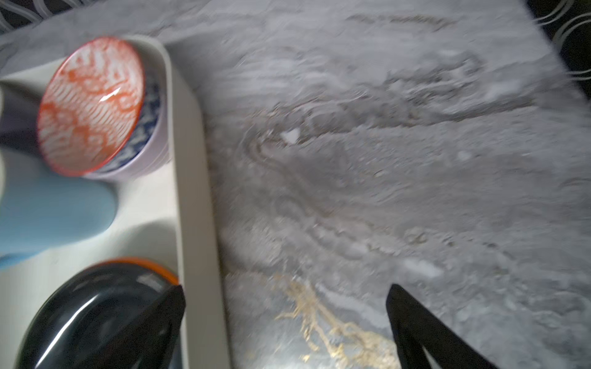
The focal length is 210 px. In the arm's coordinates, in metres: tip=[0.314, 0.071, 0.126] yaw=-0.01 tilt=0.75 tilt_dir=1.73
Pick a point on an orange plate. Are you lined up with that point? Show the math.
Orange plate: at (153, 265)
Where the gripper would land if lowered straight down: (300, 265)
Offset right in the image ≈ -0.128 m
Offset up in the image ≈ 0.003 m
Image right, in the arm's axes = (cos(yaw), sin(yaw)) = (cos(-0.01), sin(-0.01)) = (1.000, -0.010)
Image up, in the arm's axes = (-sin(yaw), cos(yaw)) = (0.010, 1.000)
Move = offset right * image right + offset up * image up = -0.128 * (1.000, -0.010) + 0.003 * (0.010, 1.000) = (-0.128, 0.004) m
Target = tip + move = (0.314, 0.071) + (-0.128, 0.004) = (0.186, 0.075) m
Length of the move = sqrt((-0.128)^2 + 0.004^2) = 0.128 m
Lined up (within 0.02 m)? 0.128 >= 0.02, so no
